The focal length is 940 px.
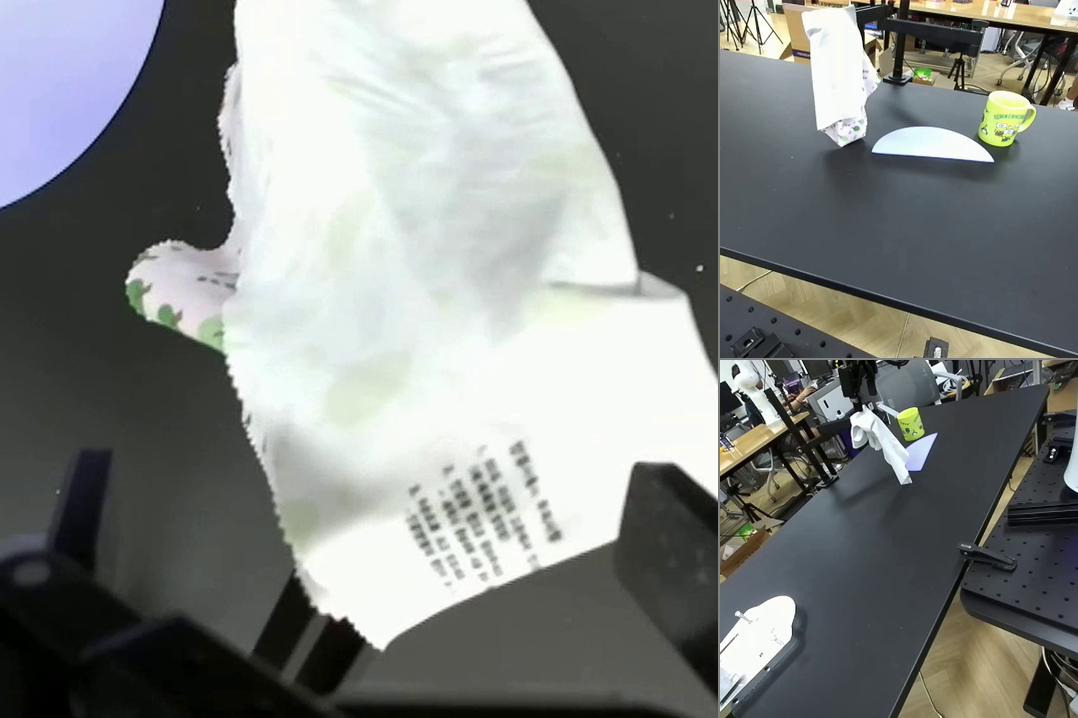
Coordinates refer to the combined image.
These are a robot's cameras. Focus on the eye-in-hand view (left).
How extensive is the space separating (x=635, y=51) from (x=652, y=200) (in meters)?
0.064

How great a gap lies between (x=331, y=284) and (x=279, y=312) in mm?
13

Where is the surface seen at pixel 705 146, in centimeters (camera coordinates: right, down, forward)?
(13.5, -8.5, 40.5)

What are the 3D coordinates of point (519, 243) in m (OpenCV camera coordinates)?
(0.031, -0.023, 0.194)

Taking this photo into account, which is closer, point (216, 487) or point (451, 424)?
point (451, 424)

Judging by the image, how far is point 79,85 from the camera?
361mm

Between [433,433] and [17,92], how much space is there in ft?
0.872

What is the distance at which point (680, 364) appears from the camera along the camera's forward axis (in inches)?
7.32

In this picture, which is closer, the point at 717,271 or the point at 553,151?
the point at 553,151

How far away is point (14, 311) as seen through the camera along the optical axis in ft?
1.374

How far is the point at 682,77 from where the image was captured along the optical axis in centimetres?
38.8

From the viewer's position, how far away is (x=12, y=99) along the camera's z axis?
1.187 ft

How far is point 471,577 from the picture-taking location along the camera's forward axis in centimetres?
19.1

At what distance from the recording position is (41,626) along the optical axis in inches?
3.94

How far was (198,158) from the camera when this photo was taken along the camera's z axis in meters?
0.386

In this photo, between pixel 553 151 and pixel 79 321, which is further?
pixel 79 321

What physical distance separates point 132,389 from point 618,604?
0.303 m
